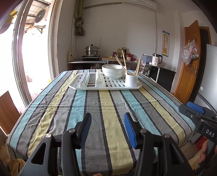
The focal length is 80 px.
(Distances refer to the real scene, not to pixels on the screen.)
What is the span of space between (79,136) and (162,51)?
2.290 meters

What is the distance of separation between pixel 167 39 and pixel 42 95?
249.9 cm

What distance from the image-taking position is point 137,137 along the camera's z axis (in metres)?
0.066

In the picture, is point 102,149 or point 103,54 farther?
point 103,54

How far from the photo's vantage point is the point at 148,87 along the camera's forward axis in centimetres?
45.6

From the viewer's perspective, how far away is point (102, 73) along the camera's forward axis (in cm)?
63.5

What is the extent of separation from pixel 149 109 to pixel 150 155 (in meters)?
0.269

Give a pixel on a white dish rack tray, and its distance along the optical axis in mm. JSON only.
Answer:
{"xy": [95, 87], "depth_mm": 393}

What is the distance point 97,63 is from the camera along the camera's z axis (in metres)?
1.429

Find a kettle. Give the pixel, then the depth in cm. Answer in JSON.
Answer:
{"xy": [156, 59], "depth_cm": 125.3}

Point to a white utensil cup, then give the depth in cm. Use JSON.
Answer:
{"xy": [131, 80], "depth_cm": 40.6}

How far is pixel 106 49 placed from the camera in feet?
5.392

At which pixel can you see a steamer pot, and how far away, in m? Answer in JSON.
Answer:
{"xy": [92, 51], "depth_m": 1.392}

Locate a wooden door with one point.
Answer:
(191,65)

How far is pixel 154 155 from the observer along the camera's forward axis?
0.410ft

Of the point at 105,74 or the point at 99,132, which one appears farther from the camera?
the point at 105,74

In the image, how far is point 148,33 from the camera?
4.496 ft

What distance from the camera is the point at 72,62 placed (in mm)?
1341

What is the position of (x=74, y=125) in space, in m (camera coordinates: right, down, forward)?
(-0.088, 0.088, 0.204)

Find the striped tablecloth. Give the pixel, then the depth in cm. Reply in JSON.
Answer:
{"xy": [108, 108], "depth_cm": 27.9}

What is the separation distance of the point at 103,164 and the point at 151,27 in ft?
7.503

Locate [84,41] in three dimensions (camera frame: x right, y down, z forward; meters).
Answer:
(-0.505, -1.151, 1.559)

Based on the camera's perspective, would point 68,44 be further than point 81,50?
No
